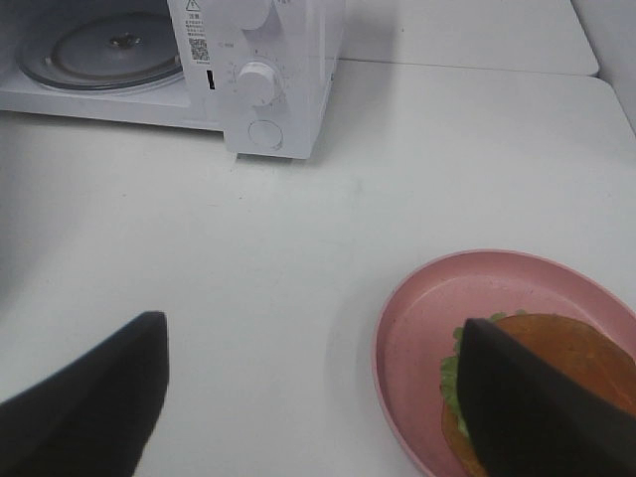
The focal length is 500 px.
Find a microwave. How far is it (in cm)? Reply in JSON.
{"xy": [241, 69], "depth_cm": 45.1}
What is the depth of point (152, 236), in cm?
46.1
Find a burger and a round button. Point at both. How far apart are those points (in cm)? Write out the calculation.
Burger: pixel (563, 342), depth ≈ 28.1 cm
Round button: pixel (265, 134), depth ≈ 50.5 cm
Gap across the image ≈ 24.6 cm
Depth gap = 50.5 - 28.1 = 22.4 cm
Total distance = √(gap across the image² + depth gap²) = √(24.6² + 22.4²) = 33.3 cm
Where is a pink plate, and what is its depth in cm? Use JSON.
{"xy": [462, 285], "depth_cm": 40.7}
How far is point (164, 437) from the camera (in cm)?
33.4
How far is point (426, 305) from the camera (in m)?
0.394
